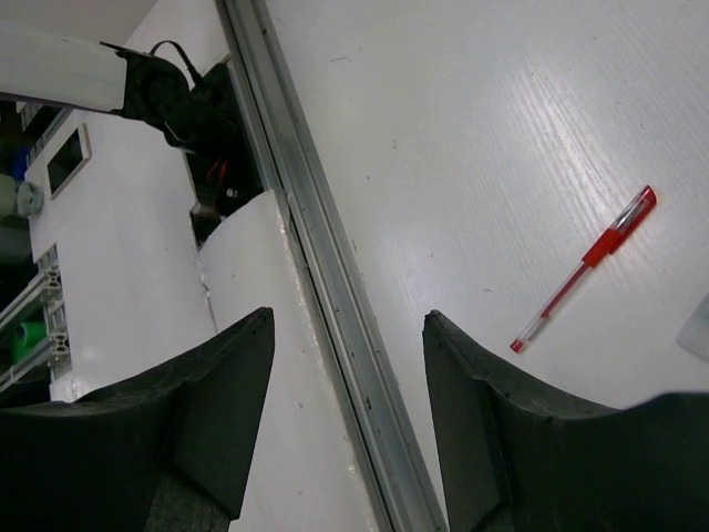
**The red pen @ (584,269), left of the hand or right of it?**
Easy: right.

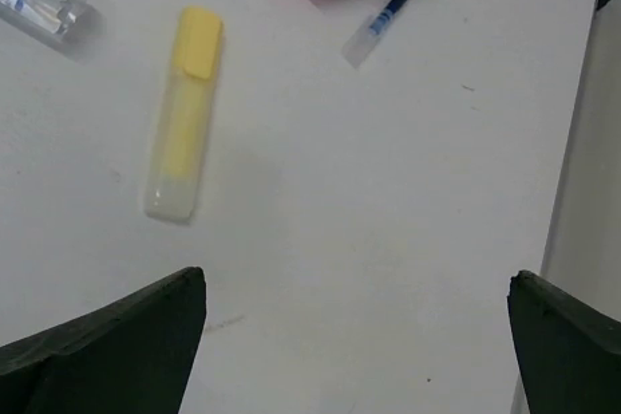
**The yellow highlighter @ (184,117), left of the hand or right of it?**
Easy: left.

